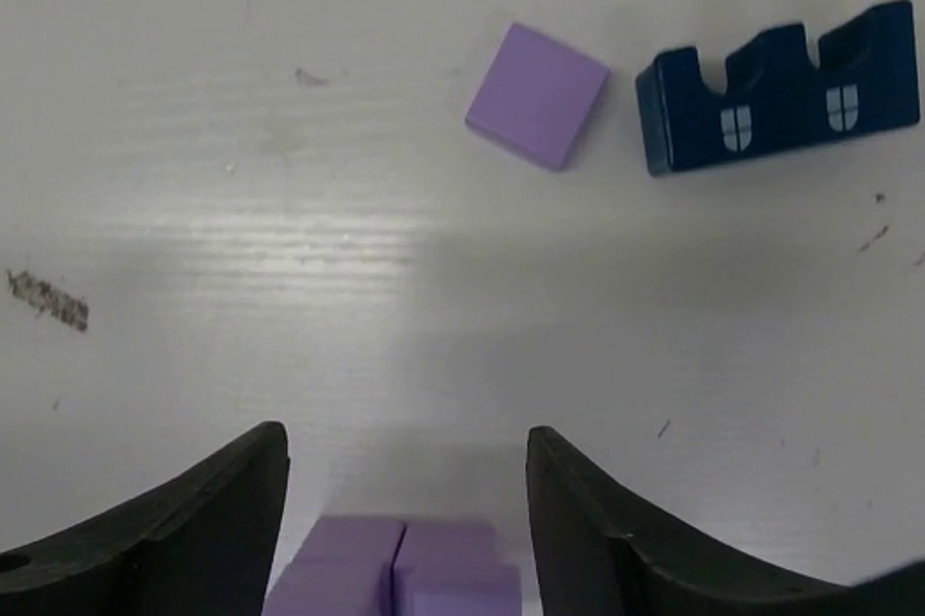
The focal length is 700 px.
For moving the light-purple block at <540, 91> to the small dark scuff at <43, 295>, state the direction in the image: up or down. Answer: down
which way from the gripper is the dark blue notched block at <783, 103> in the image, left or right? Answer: right
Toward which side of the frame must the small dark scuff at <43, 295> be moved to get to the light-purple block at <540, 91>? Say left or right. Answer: right
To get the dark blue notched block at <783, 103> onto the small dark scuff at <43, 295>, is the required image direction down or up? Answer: down
